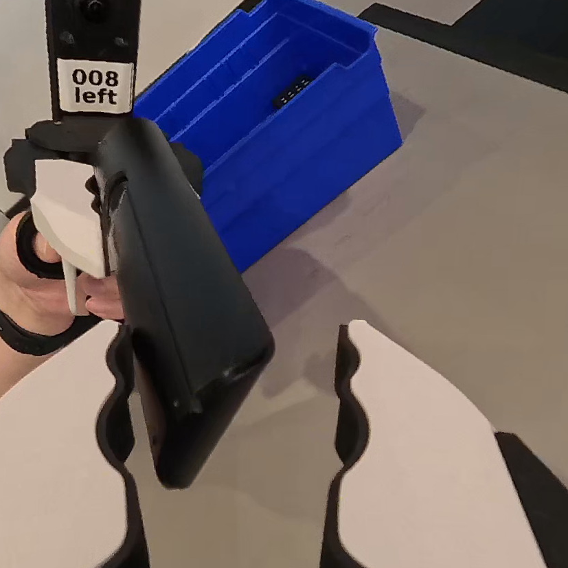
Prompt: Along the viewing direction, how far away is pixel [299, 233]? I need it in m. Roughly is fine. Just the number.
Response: 0.49

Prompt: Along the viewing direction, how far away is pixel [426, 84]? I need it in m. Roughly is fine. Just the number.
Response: 0.53

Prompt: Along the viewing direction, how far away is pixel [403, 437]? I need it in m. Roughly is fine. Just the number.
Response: 0.09

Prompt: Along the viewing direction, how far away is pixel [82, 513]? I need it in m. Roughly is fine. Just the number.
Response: 0.07

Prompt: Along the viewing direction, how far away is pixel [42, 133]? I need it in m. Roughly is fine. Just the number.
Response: 0.28

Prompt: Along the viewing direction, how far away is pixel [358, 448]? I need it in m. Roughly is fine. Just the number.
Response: 0.09

